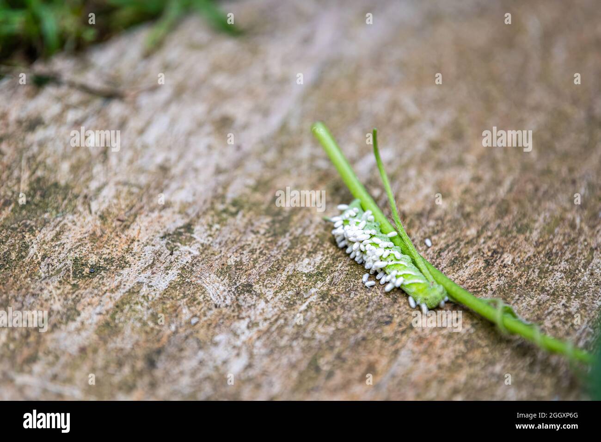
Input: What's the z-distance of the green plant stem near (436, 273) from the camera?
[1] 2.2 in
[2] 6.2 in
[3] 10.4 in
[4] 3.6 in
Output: [3]
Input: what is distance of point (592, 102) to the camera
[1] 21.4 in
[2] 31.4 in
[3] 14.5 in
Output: [3]
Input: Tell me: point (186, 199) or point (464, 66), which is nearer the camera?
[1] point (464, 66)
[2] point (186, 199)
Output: [2]
